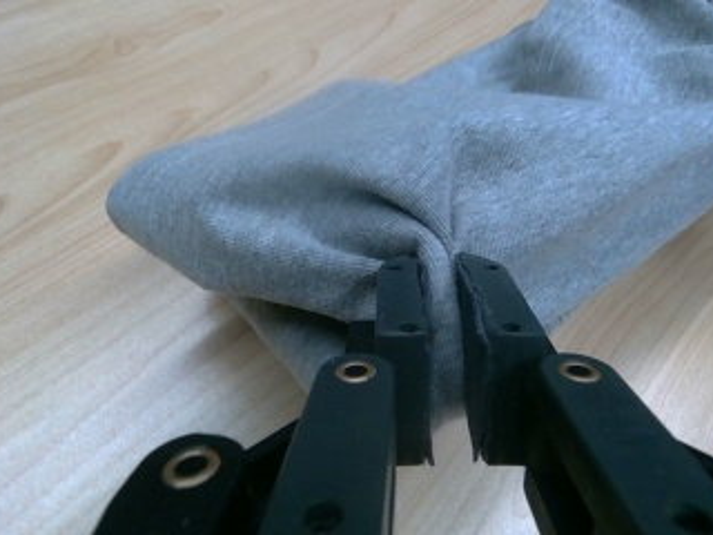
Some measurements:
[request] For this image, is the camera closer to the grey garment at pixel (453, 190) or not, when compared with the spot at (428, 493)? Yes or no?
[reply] yes
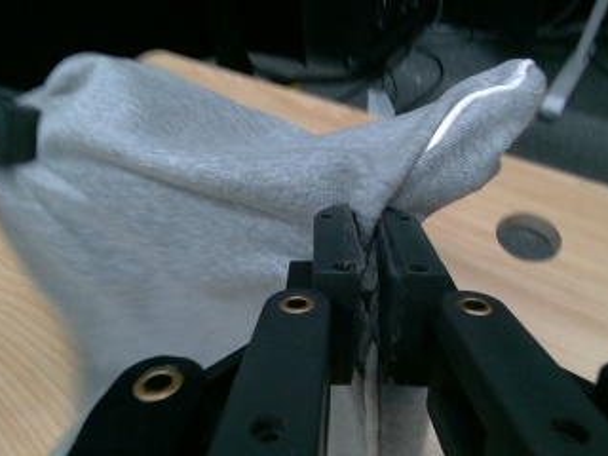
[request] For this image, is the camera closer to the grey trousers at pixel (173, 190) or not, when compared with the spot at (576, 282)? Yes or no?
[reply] yes
